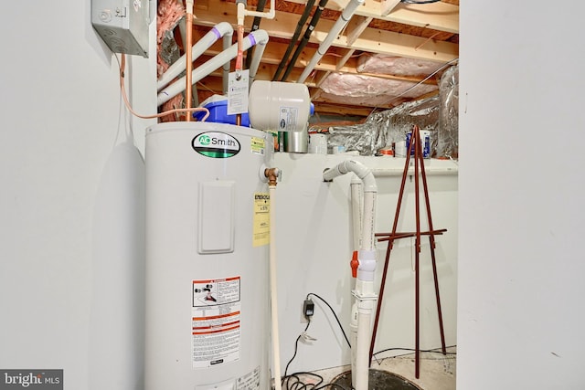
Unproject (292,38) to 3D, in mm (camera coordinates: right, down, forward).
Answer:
(3, -1023, 1725)

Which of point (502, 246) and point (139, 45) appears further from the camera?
point (139, 45)

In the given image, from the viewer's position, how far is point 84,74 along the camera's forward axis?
2.35 feet

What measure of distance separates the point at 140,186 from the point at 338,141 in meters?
2.18

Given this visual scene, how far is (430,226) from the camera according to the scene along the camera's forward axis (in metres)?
1.95

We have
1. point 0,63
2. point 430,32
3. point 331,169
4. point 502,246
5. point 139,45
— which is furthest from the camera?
point 430,32

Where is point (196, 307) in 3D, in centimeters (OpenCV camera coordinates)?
(-31, 36, 84)

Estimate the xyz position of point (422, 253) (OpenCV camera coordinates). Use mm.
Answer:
(1018, 457, 2059)

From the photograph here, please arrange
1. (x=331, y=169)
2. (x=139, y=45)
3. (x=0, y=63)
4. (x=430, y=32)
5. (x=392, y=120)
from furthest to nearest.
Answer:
1. (x=392, y=120)
2. (x=430, y=32)
3. (x=331, y=169)
4. (x=139, y=45)
5. (x=0, y=63)

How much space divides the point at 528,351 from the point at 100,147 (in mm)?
1218

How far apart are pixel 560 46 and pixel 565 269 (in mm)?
439

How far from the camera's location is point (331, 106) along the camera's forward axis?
335 centimetres

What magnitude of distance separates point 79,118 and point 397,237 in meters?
1.83

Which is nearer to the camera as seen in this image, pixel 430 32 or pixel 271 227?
pixel 271 227

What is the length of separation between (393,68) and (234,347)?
7.79ft

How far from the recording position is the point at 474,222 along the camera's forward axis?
0.71m

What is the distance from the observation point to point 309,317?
176cm

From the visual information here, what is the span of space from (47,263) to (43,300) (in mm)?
81

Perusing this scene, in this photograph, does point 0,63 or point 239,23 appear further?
point 239,23

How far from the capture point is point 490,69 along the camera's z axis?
0.66 m

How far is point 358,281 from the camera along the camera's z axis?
4.66ft

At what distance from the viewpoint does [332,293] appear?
6.04 feet

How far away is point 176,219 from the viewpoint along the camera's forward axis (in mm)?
835
